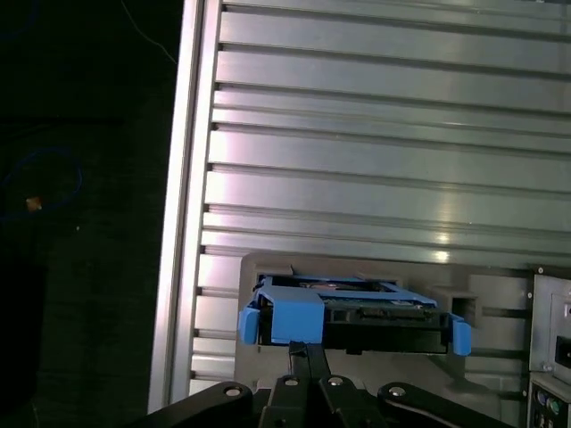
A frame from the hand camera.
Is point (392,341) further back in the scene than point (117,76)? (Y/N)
N
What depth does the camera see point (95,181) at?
114.3 centimeters
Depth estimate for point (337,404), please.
9.8 centimeters
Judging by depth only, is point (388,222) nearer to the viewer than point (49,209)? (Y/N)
Y
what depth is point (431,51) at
34.8 centimeters
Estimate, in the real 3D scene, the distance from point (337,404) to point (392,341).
9.7 centimeters
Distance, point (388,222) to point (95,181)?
108.5 centimeters
